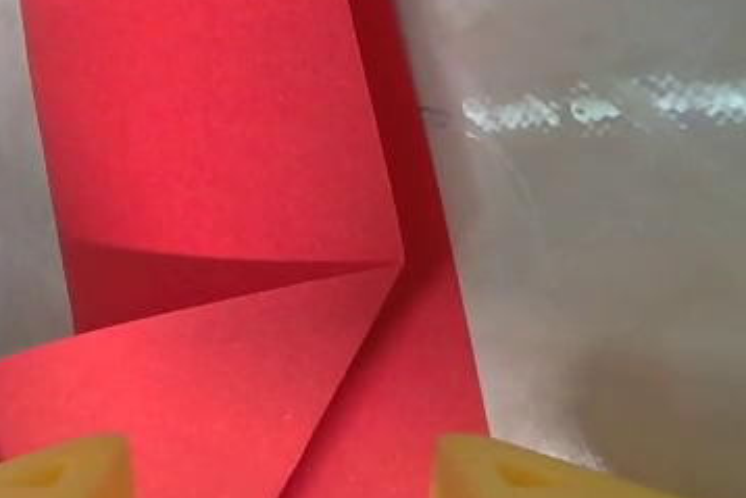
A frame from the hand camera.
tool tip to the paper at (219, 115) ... 6 cm
